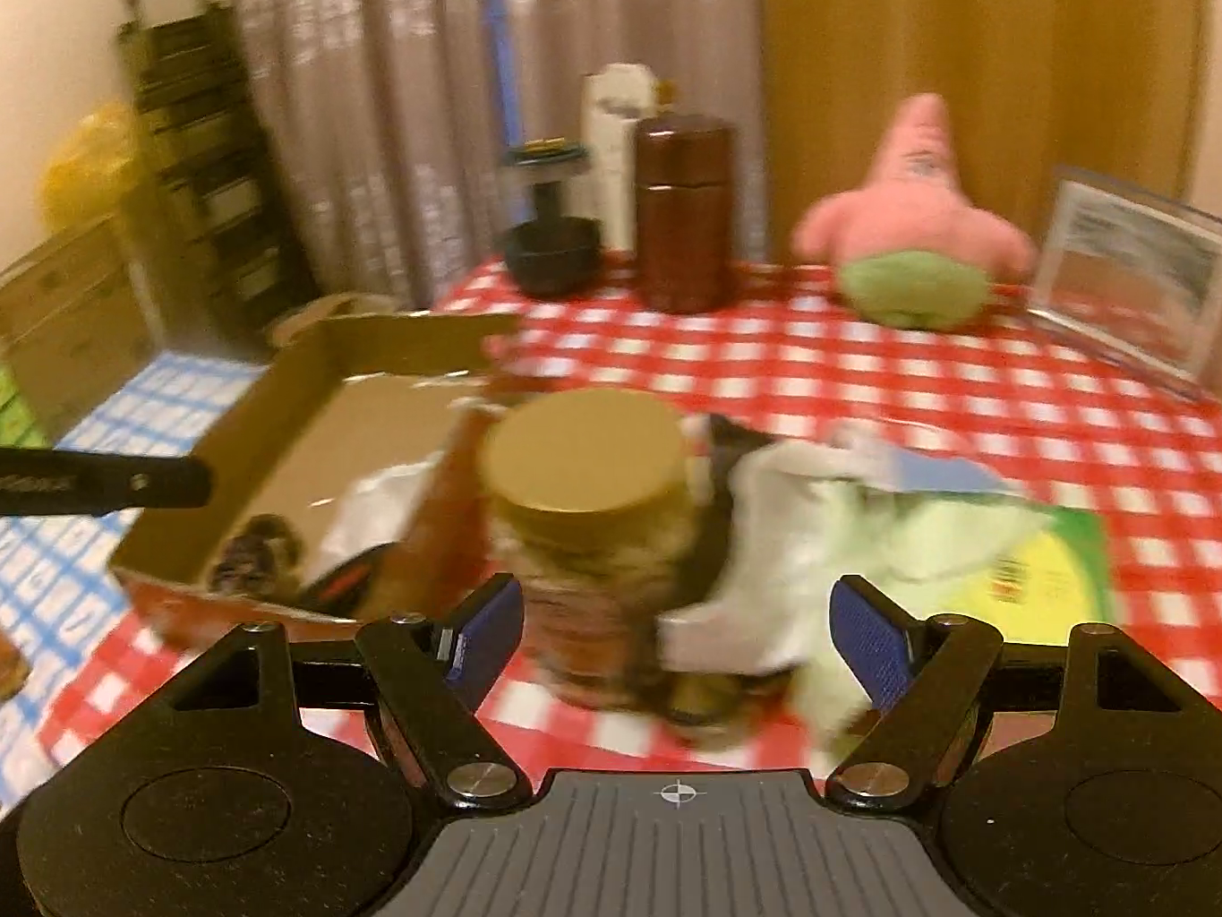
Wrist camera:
Is the gold-lidded jar near <581, 471> under 0.05 metres wide? (Y/N)

N

Should the pink starfish plush near <914, 257> be moved right or left so that it lands in the horizontal middle of the photo?

Left

For the gold-lidded jar near <581, 471> to reach the pink starfish plush near <914, 257>, which vertical direction in the image does it need to move?

Up

To bring the pink starfish plush near <914, 257> to the gold-lidded jar near <581, 471>, should the robot move it toward the left or the right side of the image?

Left

In terms of the image's left and right, which way does the shallow cardboard box near <322, 418> go to reach the gold-lidded jar near <581, 471>?

Right

The shallow cardboard box near <322, 418> stays put while the gold-lidded jar near <581, 471> is moved to it. Is that move closer to the camera or farther from the camera?

Farther

